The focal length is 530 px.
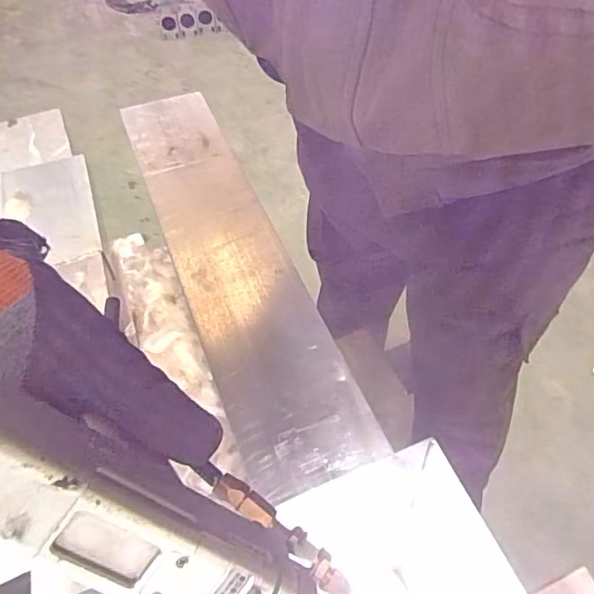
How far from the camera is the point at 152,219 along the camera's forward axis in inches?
62.27

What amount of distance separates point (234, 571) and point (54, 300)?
129mm

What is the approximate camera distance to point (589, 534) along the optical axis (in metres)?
1.090

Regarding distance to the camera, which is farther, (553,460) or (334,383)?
(553,460)

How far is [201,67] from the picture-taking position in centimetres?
207.8

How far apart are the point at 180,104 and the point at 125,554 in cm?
53.8

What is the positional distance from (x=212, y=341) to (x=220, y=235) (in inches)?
4.52

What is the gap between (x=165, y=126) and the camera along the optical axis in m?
0.596

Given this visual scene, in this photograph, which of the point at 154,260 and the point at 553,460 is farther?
the point at 553,460

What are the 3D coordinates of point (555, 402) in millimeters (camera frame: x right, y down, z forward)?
(595, 242, 1222)

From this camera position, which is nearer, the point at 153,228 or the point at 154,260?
the point at 154,260

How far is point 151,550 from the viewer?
18.7cm

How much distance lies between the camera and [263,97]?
1.959 meters

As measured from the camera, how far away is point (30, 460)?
0.557ft

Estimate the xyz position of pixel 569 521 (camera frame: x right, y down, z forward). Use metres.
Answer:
(0.560, 0.460, 1.099)

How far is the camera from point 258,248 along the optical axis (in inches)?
19.23

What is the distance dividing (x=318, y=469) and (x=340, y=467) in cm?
1.6

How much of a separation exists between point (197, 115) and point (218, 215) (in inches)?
6.40

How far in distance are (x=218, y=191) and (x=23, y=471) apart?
40.5cm

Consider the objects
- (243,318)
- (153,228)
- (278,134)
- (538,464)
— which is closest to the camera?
(243,318)

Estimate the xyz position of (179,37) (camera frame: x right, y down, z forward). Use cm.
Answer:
(-50.3, -110.7, 223.3)

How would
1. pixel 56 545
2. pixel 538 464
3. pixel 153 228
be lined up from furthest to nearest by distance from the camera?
1. pixel 153 228
2. pixel 538 464
3. pixel 56 545

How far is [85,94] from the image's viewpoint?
2265 mm
